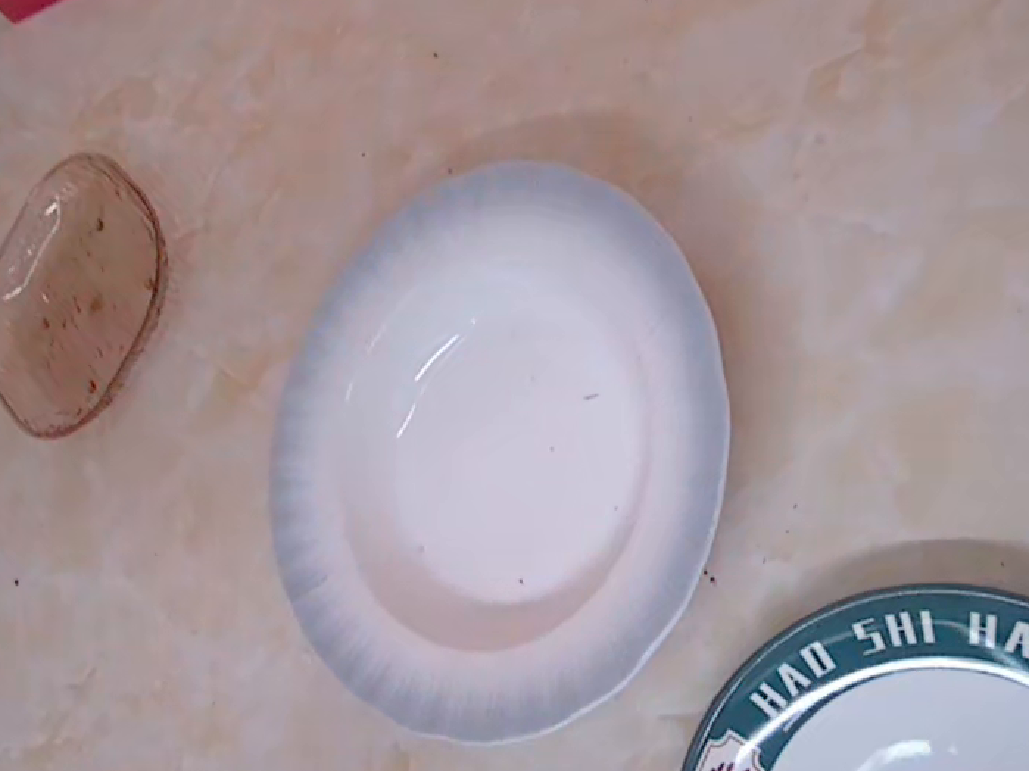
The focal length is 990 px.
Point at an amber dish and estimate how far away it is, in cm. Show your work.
Location: (77, 289)
Endpoints: (7, 410), (134, 185)
Size in pixels = sqrt((134 - 7)^2 + (410 - 185)^2) = 258 px
Real size: about 15.1 cm
Depth = focal length * real size / size in pixels = 990 * 15.1 / 258 = 57.9 cm
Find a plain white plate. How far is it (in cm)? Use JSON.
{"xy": [501, 443], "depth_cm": 42.6}
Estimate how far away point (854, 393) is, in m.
0.36
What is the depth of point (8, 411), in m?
0.59
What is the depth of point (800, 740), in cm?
34.2
